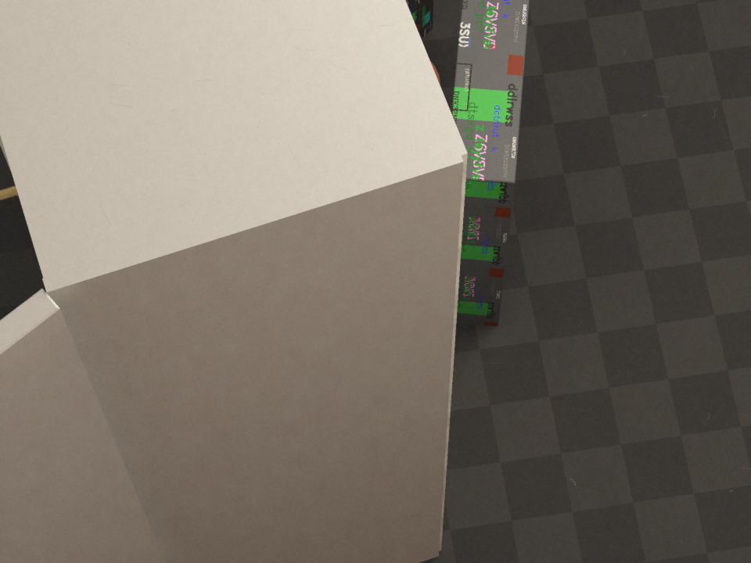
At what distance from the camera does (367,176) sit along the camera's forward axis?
963mm

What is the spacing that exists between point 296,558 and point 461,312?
0.295 metres

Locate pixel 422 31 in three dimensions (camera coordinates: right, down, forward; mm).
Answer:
(42, -228, 1802)

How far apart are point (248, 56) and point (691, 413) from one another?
30.90 inches

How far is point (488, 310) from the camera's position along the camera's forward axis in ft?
5.476

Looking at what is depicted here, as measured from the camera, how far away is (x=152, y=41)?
994mm

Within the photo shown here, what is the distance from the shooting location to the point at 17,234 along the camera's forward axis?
174.1 centimetres

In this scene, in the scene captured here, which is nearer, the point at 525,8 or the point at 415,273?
the point at 415,273

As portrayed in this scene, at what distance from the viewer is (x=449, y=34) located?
1.816m

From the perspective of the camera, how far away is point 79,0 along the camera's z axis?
1.004m

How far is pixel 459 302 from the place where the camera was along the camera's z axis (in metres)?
1.658

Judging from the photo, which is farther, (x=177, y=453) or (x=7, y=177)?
(x=7, y=177)

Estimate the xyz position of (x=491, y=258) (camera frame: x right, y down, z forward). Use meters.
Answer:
(0.092, -0.018, 1.570)

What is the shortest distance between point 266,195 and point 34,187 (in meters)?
0.113

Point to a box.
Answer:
(488, 145)

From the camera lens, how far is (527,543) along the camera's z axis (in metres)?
1.624

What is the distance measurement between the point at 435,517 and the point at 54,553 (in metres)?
0.407
